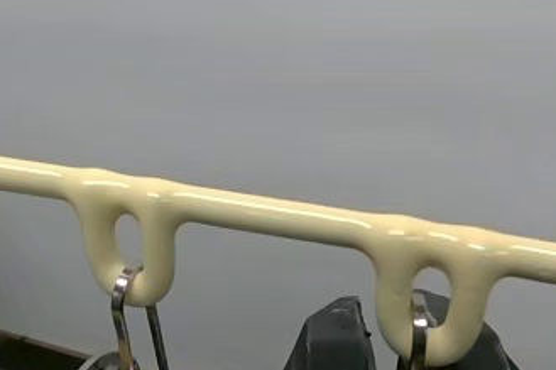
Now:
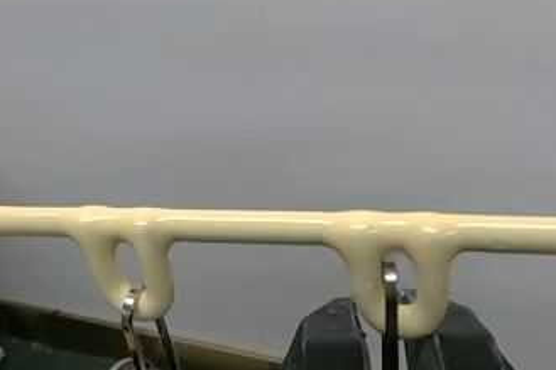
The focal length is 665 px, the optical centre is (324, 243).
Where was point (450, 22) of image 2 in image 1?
[452, 72]
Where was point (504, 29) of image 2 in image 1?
[505, 83]
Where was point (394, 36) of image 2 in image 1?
[396, 81]
